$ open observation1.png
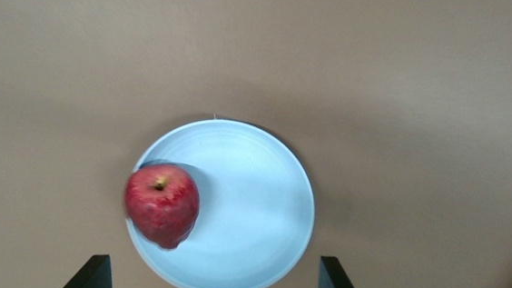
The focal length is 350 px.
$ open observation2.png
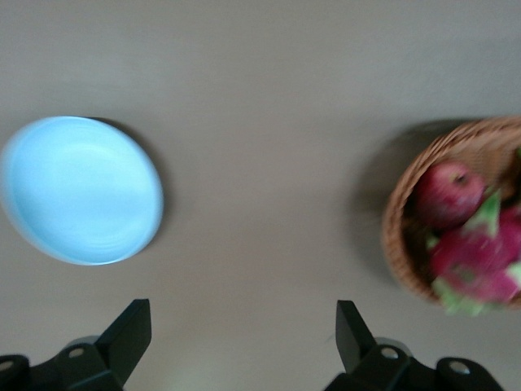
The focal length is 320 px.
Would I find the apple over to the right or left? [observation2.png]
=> right
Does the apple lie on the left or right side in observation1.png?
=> left
